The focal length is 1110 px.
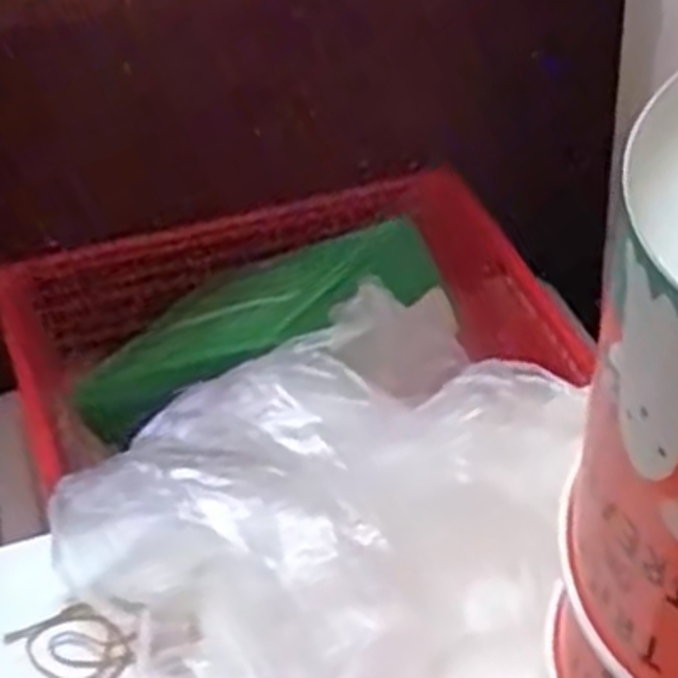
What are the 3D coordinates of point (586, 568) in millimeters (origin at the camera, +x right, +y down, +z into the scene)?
(72, 66, 312)

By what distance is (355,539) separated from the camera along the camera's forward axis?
522mm

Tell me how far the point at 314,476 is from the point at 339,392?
5.8 cm

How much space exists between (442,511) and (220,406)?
133mm

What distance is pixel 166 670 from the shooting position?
54.1 cm

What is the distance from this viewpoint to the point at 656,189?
247 millimetres

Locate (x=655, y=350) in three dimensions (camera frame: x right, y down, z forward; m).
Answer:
(0.068, 0.002, 0.236)

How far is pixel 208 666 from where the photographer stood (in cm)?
52.5

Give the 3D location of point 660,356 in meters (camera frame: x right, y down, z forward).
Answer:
(0.069, 0.003, 0.236)

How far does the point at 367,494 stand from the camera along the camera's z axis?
0.58m

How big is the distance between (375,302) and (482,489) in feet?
0.50

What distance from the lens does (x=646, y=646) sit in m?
0.29

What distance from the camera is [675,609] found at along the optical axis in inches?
10.43

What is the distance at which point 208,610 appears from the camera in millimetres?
577

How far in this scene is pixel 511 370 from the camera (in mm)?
668
